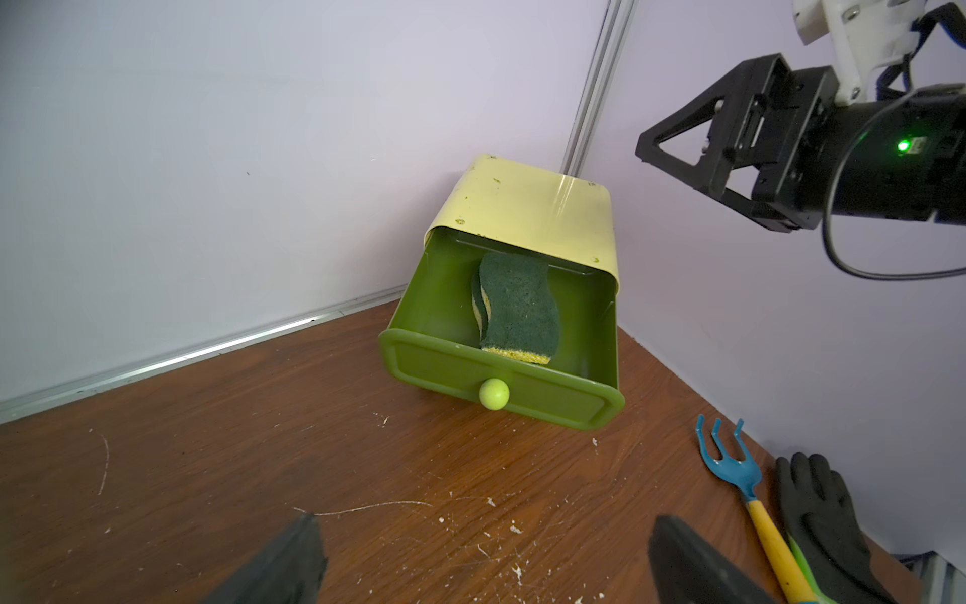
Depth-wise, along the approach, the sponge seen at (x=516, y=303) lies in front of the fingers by 23.7 cm.
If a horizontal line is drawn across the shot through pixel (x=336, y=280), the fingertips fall below it.
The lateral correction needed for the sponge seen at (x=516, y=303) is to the right.
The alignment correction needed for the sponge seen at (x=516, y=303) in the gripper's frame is 3.3 cm to the right and 4.1 cm down.
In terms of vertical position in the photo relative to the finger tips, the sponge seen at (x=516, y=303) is further up.
